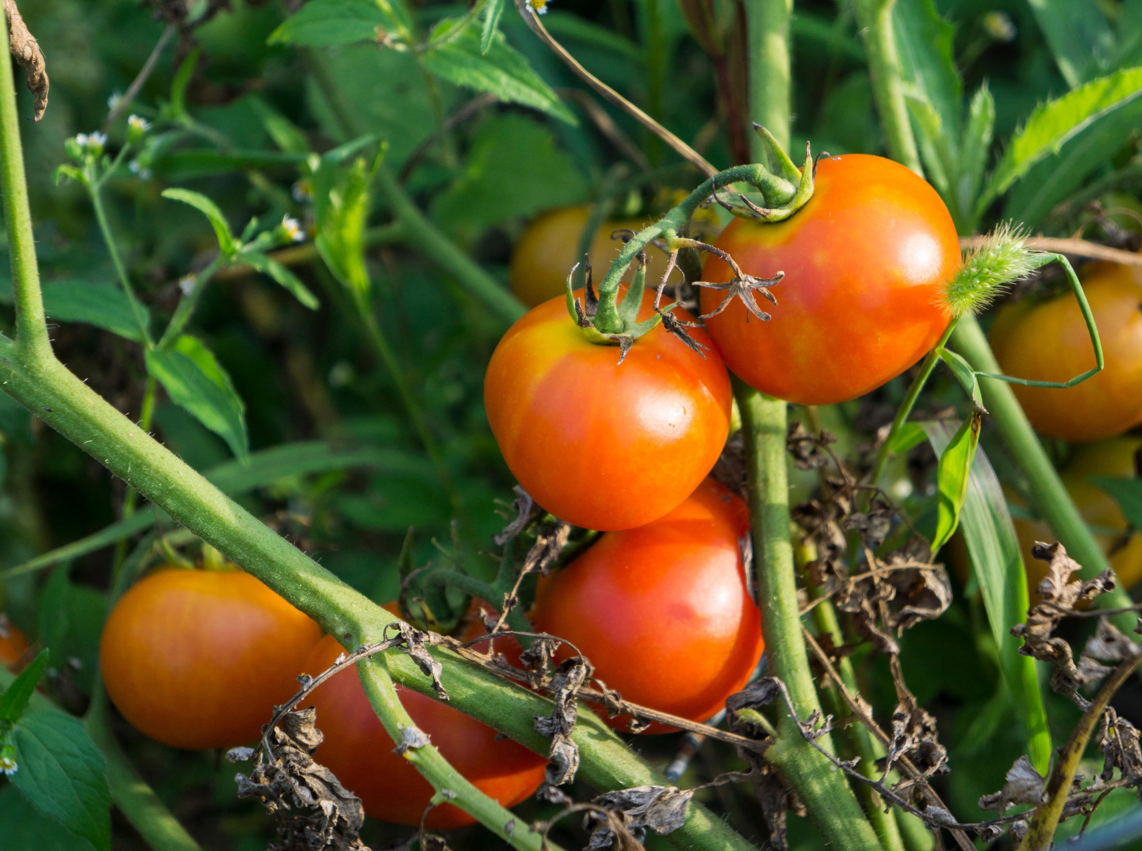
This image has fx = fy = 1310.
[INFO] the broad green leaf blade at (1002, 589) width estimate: 0.5 in.
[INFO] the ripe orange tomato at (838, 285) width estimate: 2.6 in.
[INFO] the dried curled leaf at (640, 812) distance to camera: 13.3 in.
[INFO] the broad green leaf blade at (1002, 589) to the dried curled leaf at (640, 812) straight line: 4.7 in.
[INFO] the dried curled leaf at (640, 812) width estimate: 0.5 in.
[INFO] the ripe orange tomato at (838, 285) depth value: 12.7 in.
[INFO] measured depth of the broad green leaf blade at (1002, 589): 14.5 in.
